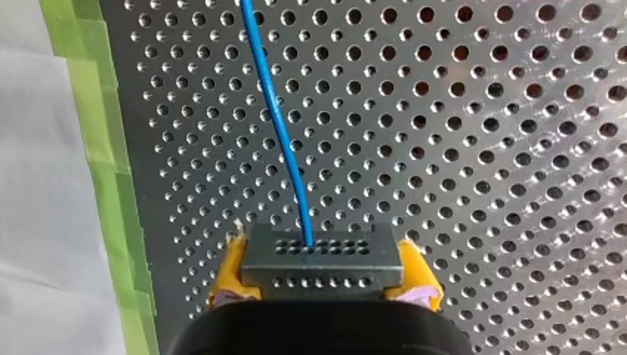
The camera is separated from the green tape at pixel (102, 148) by 35.3 centimetres.
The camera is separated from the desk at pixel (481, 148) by 26.8 centimetres.
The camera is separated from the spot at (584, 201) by 26.4 centimetres.
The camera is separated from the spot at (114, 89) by 32.5 centimetres.
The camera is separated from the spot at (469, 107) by 26.1 centimetres.
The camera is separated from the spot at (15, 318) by 51.9 centimetres.
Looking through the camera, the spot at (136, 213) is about 37.2 centimetres away.
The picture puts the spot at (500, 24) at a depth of 23.7 centimetres.
